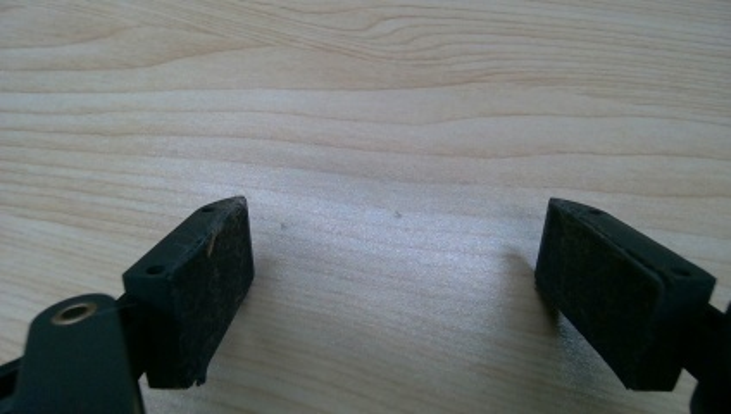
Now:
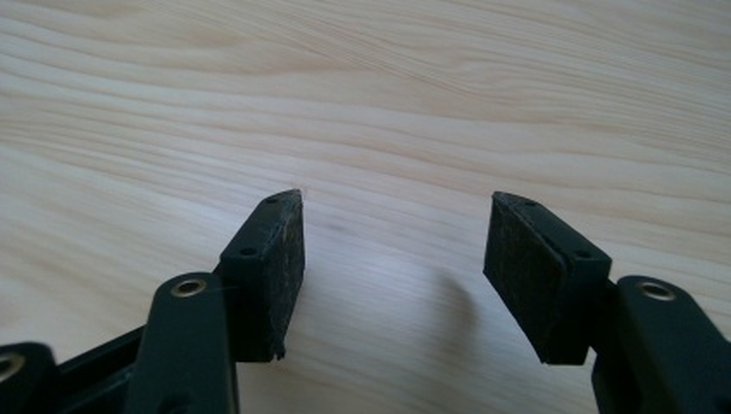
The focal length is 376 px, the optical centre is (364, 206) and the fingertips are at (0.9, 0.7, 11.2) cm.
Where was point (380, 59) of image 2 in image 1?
[281, 31]
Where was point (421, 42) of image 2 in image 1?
[330, 5]
